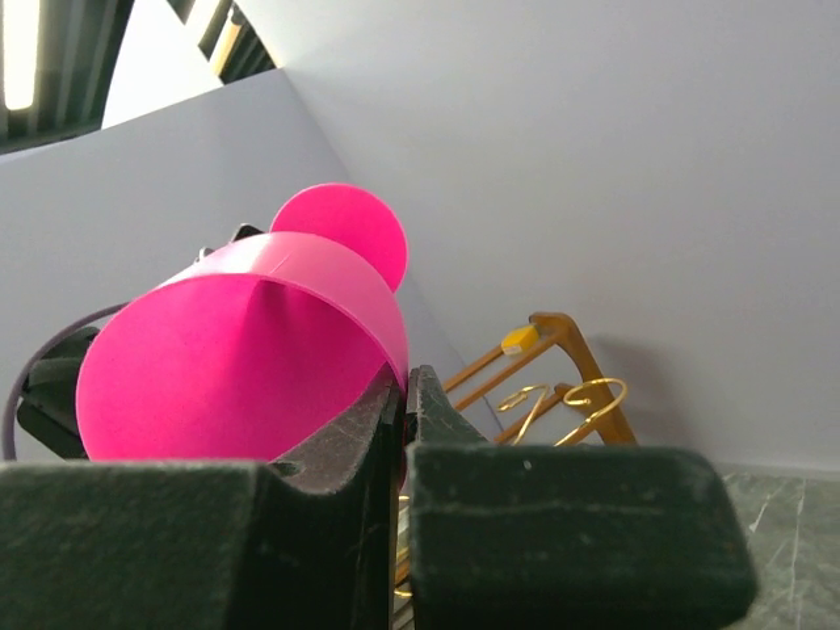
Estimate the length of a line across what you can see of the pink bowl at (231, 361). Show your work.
Real size ≈ 8.4 cm
Edges: (92, 346), (407, 346)
Apparent size = 407 − 92 = 315 px
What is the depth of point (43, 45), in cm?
244.4
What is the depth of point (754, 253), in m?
0.572
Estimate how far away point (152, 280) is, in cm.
79.5
